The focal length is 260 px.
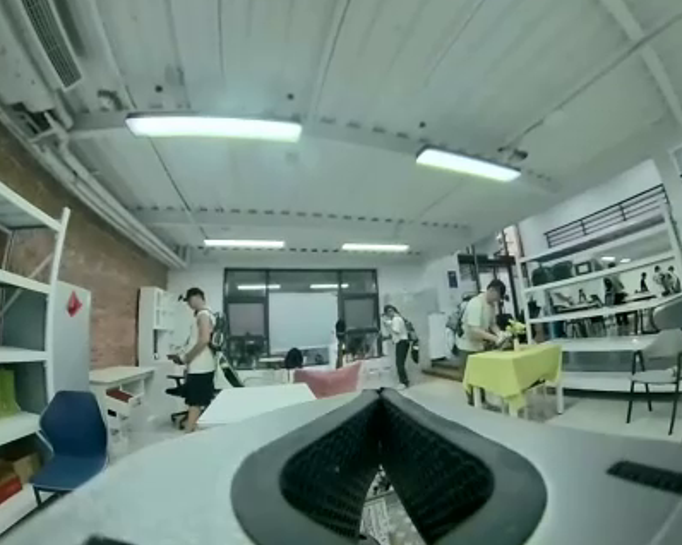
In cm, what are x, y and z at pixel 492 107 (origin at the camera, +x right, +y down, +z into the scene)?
(127.4, -143.7, 176.0)

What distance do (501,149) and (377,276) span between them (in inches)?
155.39

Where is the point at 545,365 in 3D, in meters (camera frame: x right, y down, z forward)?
(1.960, 0.942, 1.996)

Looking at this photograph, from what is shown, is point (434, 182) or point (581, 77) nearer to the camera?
point (581, 77)

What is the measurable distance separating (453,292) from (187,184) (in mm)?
5789

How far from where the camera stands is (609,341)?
6.416 ft

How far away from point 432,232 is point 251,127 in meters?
3.67

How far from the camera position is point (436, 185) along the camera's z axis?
120.55 inches

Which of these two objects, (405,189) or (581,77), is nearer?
(581,77)

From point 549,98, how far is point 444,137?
1.04m

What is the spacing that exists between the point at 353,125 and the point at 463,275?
17.343ft

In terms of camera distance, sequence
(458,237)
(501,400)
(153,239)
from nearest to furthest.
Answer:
1. (501,400)
2. (153,239)
3. (458,237)

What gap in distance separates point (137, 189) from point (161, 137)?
116.8cm

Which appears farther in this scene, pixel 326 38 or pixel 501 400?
pixel 501 400

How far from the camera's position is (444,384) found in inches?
156.15

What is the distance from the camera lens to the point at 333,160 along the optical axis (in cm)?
256.9

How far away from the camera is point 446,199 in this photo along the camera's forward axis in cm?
342.1

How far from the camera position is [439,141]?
226.8 cm

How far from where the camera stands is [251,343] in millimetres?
5159

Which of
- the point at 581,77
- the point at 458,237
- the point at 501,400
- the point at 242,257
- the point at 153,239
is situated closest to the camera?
the point at 581,77

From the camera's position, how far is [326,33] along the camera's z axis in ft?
4.11

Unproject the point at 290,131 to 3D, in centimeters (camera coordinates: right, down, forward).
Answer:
(-35.8, -94.9, 161.8)

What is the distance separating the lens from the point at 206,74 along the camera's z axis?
147.0 centimetres
